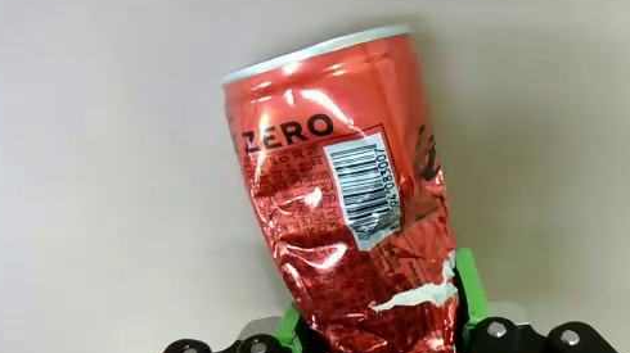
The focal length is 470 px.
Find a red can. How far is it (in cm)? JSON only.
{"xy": [329, 120], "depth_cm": 10.4}
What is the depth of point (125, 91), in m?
0.147
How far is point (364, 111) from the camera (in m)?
0.103
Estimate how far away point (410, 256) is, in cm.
11.1
